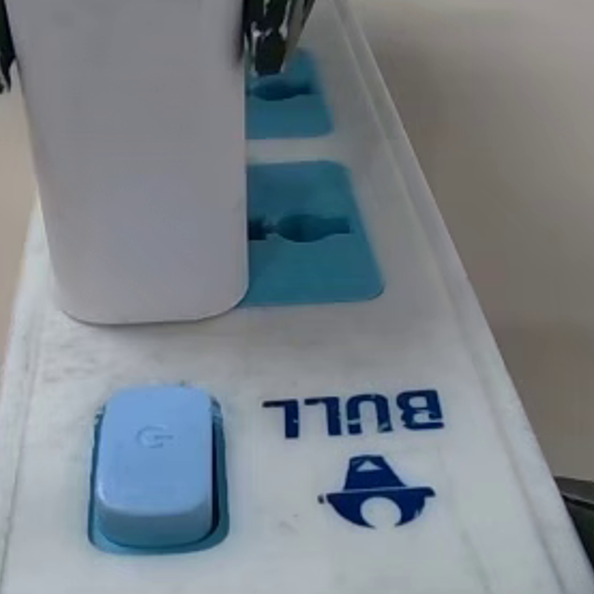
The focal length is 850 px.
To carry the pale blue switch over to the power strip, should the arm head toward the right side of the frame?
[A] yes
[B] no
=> [A] yes
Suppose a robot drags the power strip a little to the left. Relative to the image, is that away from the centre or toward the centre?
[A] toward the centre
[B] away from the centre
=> [A] toward the centre
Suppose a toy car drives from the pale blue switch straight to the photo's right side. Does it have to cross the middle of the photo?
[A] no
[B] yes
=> [B] yes
